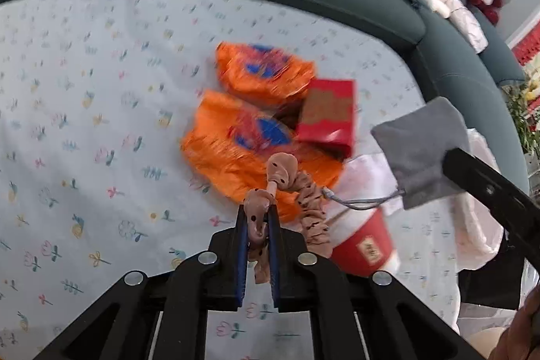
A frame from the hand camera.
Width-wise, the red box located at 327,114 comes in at 5 centimetres.
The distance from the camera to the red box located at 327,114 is 23 centimetres.
